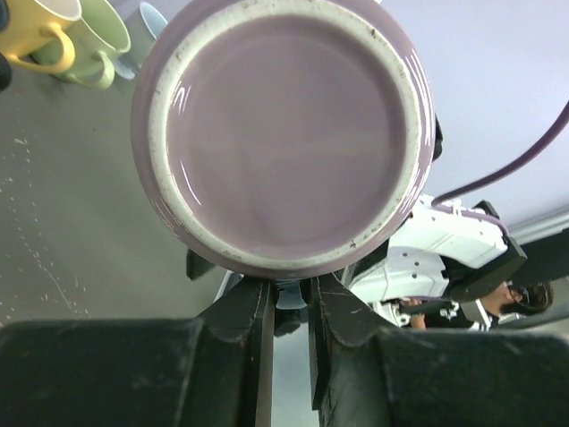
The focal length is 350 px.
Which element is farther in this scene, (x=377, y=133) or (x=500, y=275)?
(x=500, y=275)

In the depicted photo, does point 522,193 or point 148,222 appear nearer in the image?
point 148,222

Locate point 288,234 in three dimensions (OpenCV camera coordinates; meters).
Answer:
(0.001, 0.006, 0.102)

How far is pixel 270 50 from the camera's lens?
0.091m

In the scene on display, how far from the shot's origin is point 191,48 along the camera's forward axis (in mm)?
88

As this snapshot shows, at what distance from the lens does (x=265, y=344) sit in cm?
8.6

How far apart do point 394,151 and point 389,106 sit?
0.039 feet

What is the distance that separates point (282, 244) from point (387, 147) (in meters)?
0.040

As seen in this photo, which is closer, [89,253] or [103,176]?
[89,253]

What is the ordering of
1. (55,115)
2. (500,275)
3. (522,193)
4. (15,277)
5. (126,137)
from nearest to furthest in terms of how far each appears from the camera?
1. (15,277)
2. (55,115)
3. (500,275)
4. (126,137)
5. (522,193)

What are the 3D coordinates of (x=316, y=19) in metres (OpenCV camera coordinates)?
(0.008, -0.048, 0.085)

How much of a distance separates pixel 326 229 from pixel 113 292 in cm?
36.1

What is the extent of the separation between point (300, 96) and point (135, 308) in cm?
38.7

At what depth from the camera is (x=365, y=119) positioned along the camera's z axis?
0.304 ft

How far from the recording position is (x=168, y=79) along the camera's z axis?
3.53 inches

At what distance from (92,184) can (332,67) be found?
41.3cm

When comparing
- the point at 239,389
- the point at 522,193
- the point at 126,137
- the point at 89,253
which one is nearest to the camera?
the point at 239,389

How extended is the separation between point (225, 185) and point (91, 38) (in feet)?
1.344

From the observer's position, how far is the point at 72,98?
0.450m

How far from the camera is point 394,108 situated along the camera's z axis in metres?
0.091

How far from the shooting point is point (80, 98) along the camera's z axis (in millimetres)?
463

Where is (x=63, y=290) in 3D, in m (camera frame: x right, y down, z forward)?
(-0.213, 0.074, 0.337)

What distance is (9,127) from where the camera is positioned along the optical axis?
13.94 inches
